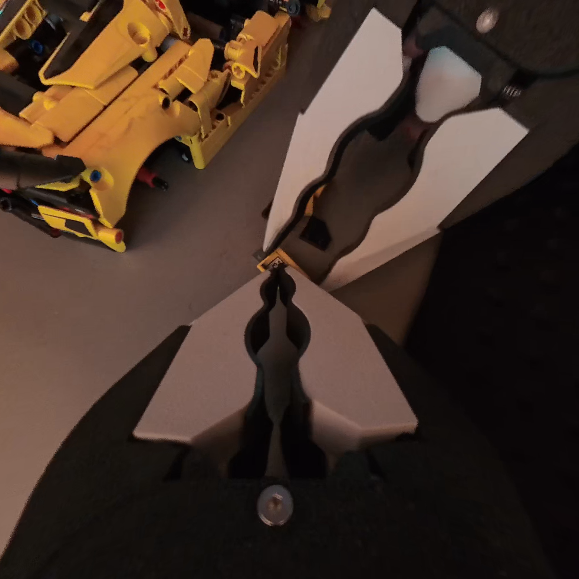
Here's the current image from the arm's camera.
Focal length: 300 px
**Question:** Which is at a greater distance from the camera, the spot at pixel <239, 538> or the spot at pixel <131, 393>?
**Answer:** The spot at pixel <131, 393>.

**Question:** Camera-to-grey table at <42, 326> range, in millimetres?
**Answer:** Approximately 143 millimeters.

**Question:** Estimate depth: the spot at pixel <390, 249>. (in millimetres)
**Answer:** Approximately 131 millimeters.

**Question:** How far away from the viewer does the yellow lego car at <111, 68> sit, in millimetres?
**Answer:** Approximately 130 millimeters.

**Question:** does the spot at pixel <305, 11> sit further than 140 millimeters away from the lens
True or false?
**Answer:** True.

